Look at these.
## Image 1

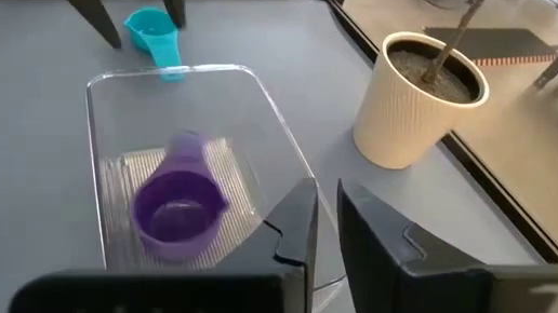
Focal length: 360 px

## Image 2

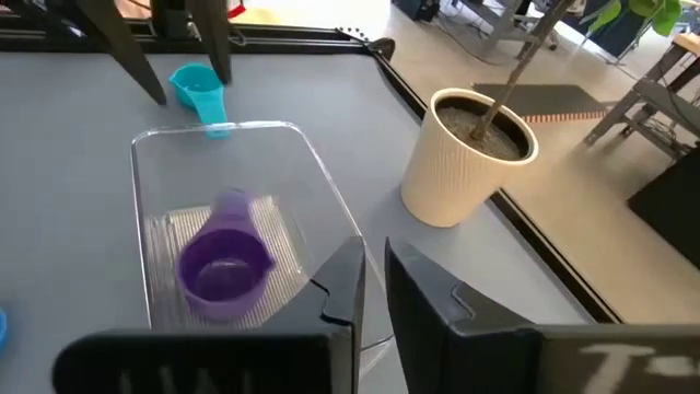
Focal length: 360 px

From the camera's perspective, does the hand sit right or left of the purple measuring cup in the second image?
Right
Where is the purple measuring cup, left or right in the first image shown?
Left
